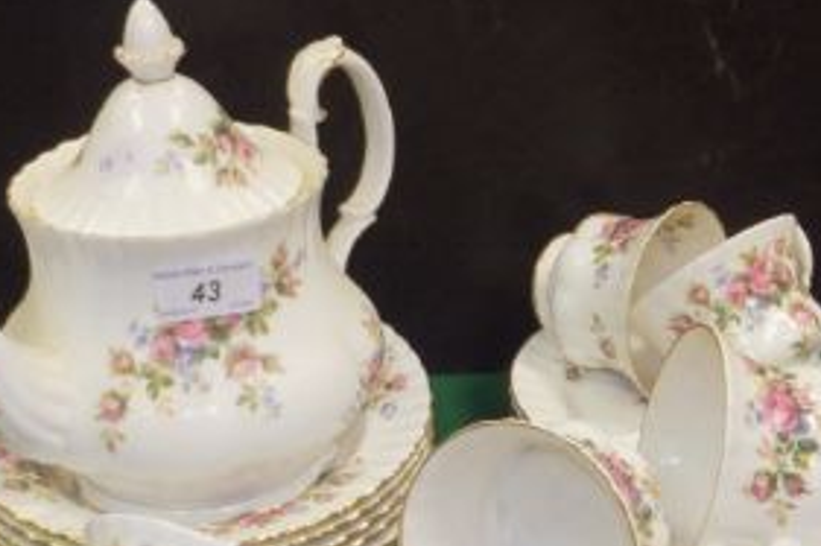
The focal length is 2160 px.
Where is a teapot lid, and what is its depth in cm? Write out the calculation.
Position in the image: (162, 156)
Edge pixels: (16, 179), (319, 156)
Apparent size = sqrt((319 - 16)^2 + (179 - 156)^2) = 304 px
Real size: about 10.1 cm
Depth = focal length * real size / apparent size = 2160 * 10.1 / 304 = 71.8 cm
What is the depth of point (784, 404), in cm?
71.8
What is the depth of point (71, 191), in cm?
71.8
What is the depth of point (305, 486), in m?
0.78
